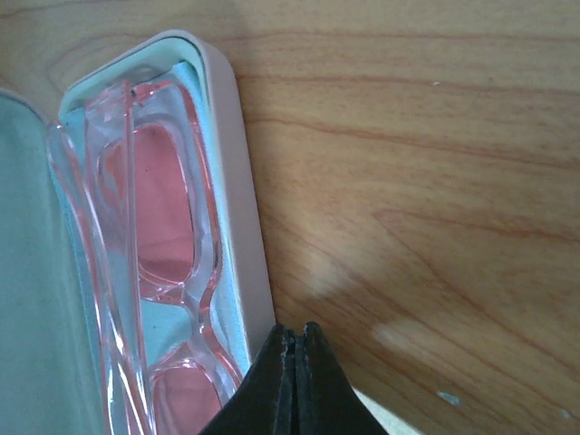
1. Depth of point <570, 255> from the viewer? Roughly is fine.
approx. 7 cm
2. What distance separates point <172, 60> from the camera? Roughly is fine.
approx. 11 cm
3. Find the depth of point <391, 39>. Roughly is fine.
approx. 8 cm
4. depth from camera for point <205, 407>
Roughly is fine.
approx. 11 cm
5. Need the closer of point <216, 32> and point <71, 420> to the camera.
point <216, 32>
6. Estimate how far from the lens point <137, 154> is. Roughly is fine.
approx. 12 cm
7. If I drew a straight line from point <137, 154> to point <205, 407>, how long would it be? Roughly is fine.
approx. 9 cm
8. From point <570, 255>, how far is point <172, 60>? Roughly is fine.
approx. 11 cm
